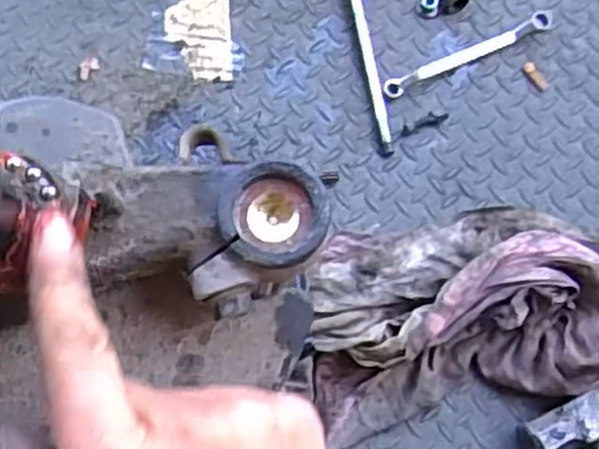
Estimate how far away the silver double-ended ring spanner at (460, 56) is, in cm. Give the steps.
Edges: (384, 93), (552, 17)
Actual size ≈ 19.3 cm
Apparent size = √((552 - 384)² + (93 - 17)²) = 184 px
Focal length ≈ 750 px
Distance from the camera = focal length × actual size / apparent size = 750 × 19.3 / 184 = 78.7 cm
